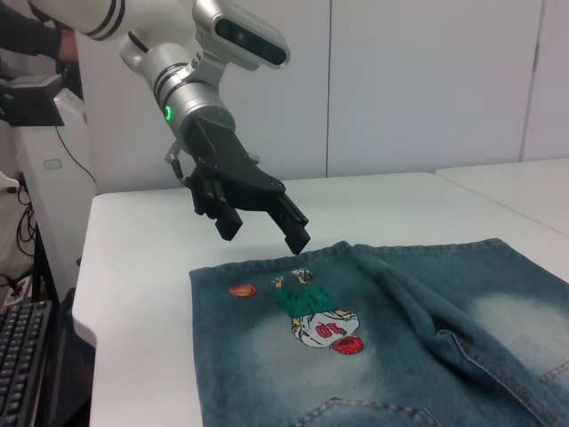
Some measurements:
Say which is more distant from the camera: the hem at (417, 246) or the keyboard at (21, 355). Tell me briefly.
Probably the keyboard.
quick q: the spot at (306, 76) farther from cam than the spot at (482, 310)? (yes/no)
Yes
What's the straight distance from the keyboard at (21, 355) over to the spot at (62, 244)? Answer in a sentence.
It's about 20.1 inches.
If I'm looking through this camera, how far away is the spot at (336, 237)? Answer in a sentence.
The spot at (336, 237) sits about 27.7 inches away.
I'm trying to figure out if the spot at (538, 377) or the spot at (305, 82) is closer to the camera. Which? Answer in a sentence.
The spot at (538, 377) is closest.
